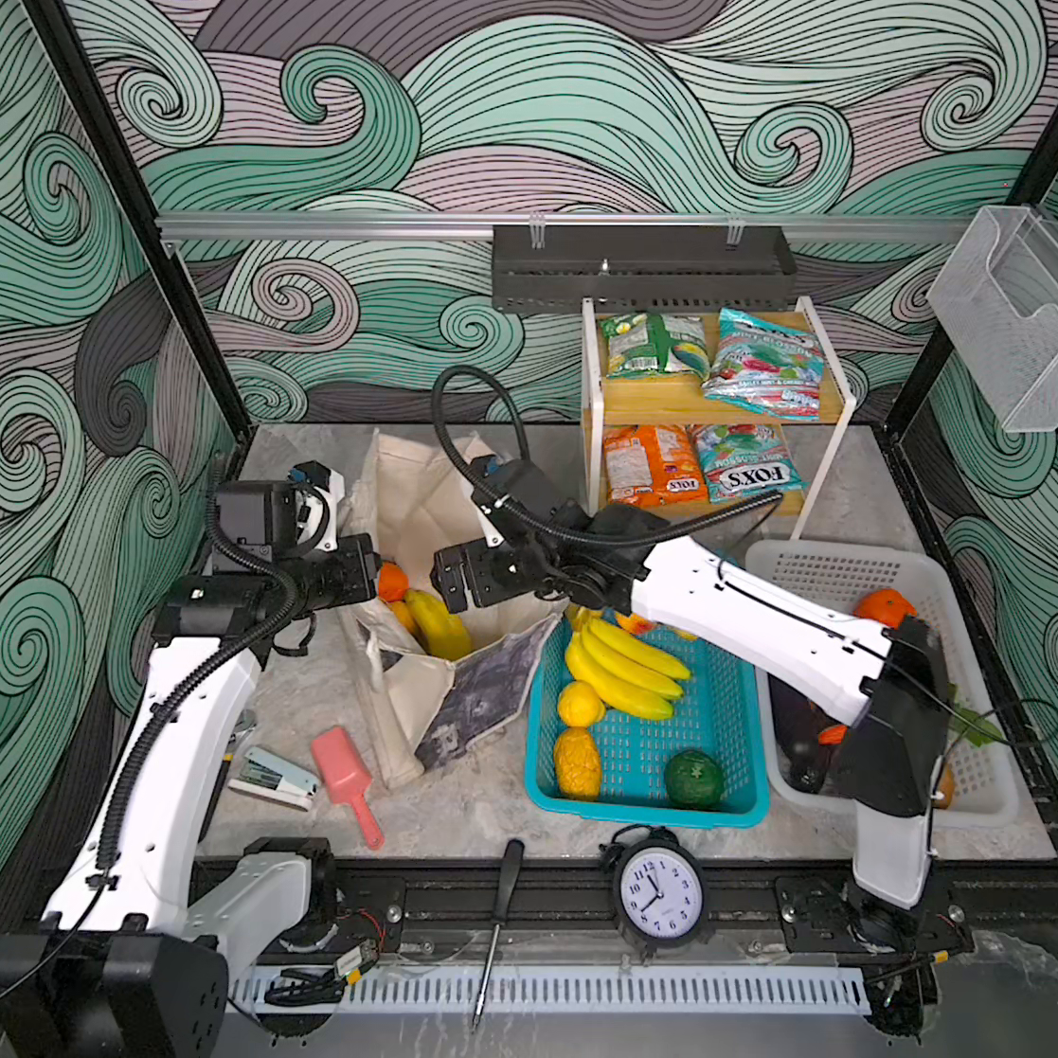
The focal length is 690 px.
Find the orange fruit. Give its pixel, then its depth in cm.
(392, 587), 96.2 cm
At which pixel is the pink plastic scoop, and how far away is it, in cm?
(347, 771), 83.0 cm
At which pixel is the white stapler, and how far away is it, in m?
(277, 780), 0.819 m
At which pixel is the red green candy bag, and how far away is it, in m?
(762, 367), 0.781 m
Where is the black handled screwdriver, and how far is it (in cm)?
(515, 849), 78.0 cm
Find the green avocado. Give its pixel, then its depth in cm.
(693, 780), 79.1 cm
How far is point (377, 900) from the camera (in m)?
0.76
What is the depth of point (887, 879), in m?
0.62
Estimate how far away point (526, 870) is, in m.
0.78
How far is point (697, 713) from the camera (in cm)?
90.6
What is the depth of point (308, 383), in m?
1.21
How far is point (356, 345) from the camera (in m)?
1.15
